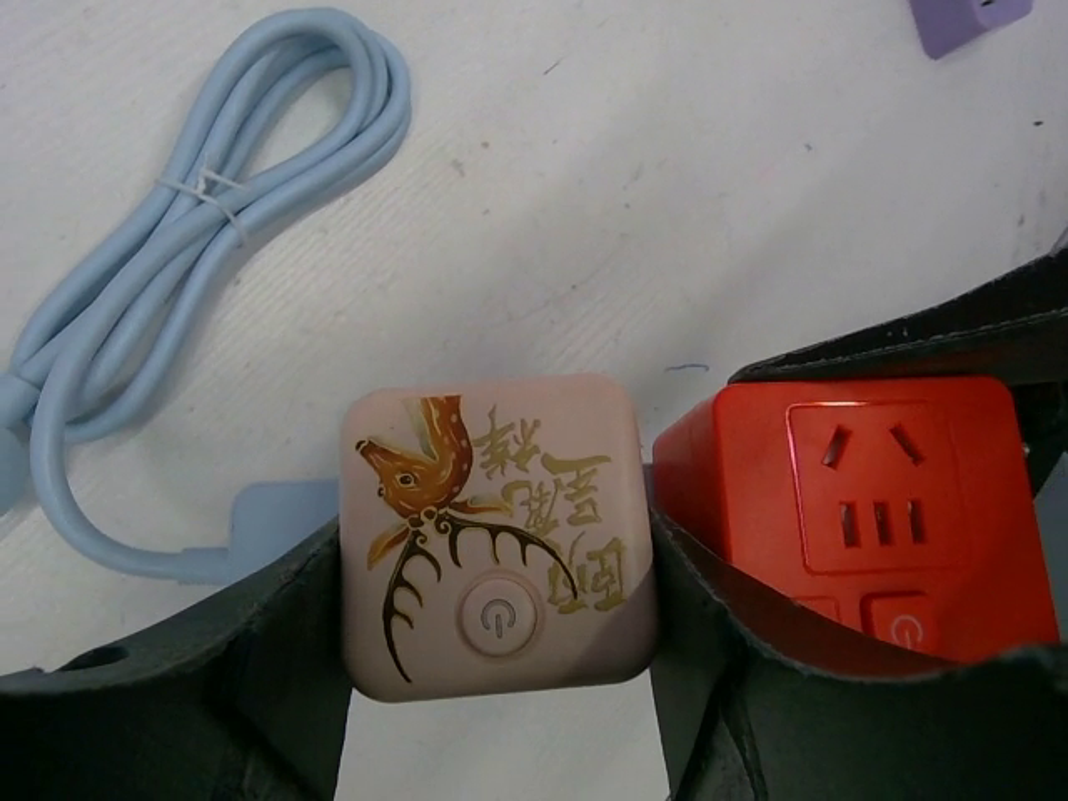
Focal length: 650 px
Q: An arrow drawn on the photo from the beige cube at <491, 536> to the red socket cube at <858, 501> points which way horizontally, right or left?
A: Right.
Q: In the camera's view, which way would the beige cube at <491, 536> need to slide to line up with the red socket cube at <858, 501>: left or right?
A: Right.
